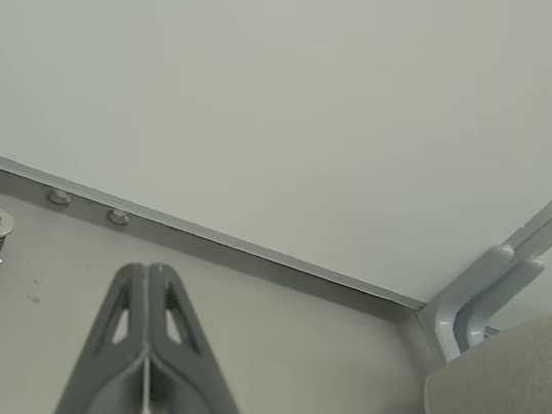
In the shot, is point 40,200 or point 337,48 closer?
point 337,48

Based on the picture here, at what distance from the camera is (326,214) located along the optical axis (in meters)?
0.81

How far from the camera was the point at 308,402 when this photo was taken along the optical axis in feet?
2.46

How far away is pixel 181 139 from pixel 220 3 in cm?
18.0

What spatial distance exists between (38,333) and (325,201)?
0.46 meters

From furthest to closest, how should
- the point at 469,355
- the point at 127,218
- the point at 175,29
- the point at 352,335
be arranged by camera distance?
the point at 352,335, the point at 127,218, the point at 469,355, the point at 175,29

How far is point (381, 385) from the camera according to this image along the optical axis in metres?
0.86

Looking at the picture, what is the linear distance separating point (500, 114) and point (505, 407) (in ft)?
1.22

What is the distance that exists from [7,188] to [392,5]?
58.2 centimetres

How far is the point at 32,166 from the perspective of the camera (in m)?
0.67

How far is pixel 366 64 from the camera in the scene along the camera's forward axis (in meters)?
0.67

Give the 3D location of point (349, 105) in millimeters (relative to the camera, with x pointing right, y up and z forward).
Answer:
(90, 130, 705)

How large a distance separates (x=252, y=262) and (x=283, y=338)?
165 millimetres

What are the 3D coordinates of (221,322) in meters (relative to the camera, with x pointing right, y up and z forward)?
(-0.080, -0.178, 0.771)

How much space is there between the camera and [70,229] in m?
0.73

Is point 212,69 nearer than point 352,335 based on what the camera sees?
Yes

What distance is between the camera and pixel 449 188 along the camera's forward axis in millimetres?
818

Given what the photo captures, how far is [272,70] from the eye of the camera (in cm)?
65.5

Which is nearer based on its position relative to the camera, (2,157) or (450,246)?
(2,157)

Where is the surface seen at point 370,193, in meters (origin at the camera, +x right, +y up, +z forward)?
(0.132, 0.019, 0.801)

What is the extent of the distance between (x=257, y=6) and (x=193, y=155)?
0.21 meters

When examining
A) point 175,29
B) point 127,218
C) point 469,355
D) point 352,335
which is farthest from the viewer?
point 352,335

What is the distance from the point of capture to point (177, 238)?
865mm
